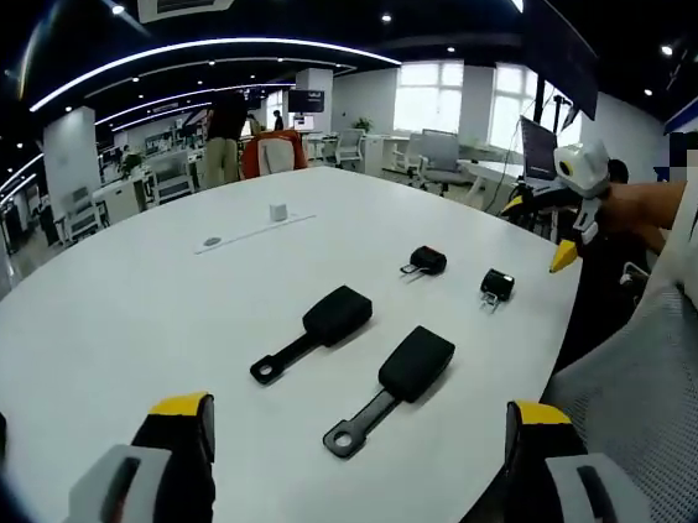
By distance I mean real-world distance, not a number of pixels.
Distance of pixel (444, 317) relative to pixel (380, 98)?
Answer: Pixel (444, 317) lies at a distance from pixel (380, 98) of about 555.7 centimeters.
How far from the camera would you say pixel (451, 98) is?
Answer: As far as I can tell, pixel (451, 98) is 372.7 centimeters from the camera.
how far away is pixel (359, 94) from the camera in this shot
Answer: The camera sees pixel (359, 94) at a depth of 497.6 centimeters.
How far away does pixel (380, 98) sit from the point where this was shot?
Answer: In camera coordinates, pixel (380, 98) has a depth of 464.0 centimeters.
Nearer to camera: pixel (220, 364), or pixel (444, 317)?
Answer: Between pixel (220, 364) and pixel (444, 317), the lens is nearest to pixel (220, 364).
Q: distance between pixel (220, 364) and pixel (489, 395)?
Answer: Pixel (489, 395) lies at a distance from pixel (220, 364) of about 28.0 centimeters.
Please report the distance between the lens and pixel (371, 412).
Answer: Pixel (371, 412) sits 20.1 centimeters from the camera.
